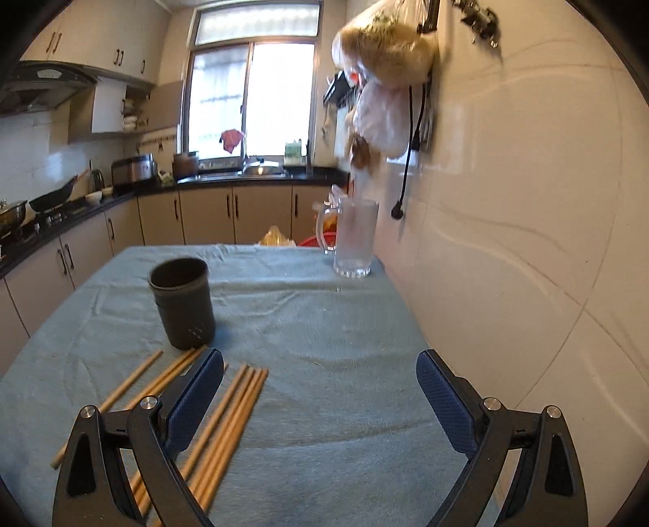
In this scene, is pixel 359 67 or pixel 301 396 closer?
pixel 301 396

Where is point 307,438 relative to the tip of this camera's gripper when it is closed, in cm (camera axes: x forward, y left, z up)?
(7.6, 1.3, -11.7)

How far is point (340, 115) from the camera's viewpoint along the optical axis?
1433 mm

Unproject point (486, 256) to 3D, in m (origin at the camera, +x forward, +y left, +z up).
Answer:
(0.347, -0.279, 0.039)

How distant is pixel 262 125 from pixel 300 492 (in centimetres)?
217.4

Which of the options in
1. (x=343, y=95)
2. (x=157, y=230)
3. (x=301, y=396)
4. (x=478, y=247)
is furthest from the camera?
(x=157, y=230)

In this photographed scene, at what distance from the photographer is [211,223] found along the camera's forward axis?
4.752ft

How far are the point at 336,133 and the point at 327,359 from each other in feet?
5.846

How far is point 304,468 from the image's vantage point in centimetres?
17.5

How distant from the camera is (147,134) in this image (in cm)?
148.2

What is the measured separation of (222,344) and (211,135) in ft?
6.879

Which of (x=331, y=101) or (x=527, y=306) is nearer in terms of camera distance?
(x=527, y=306)

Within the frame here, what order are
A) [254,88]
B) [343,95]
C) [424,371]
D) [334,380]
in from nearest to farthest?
1. [424,371]
2. [334,380]
3. [343,95]
4. [254,88]

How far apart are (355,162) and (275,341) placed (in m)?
0.928

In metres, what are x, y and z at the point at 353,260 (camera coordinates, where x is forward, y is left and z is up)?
(0.499, -0.068, 0.039)

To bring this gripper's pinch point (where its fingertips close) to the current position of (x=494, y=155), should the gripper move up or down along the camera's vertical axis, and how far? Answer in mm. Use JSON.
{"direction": "up", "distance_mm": 240}

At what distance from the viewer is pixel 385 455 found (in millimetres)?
189

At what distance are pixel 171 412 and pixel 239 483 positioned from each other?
0.162 m

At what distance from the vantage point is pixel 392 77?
0.428m

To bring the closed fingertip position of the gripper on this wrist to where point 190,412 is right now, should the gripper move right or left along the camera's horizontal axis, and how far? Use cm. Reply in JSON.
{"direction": "left", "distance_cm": 4.8}

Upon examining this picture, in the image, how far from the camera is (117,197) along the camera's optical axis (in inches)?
43.06

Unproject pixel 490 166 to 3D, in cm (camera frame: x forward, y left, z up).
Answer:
(31.1, -28.4, 18.9)

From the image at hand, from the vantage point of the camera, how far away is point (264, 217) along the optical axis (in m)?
1.467

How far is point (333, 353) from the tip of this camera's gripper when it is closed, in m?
0.194

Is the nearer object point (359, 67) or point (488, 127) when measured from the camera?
point (488, 127)

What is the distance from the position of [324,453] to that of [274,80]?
7.467 ft

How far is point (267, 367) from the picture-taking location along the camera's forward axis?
0.284 m
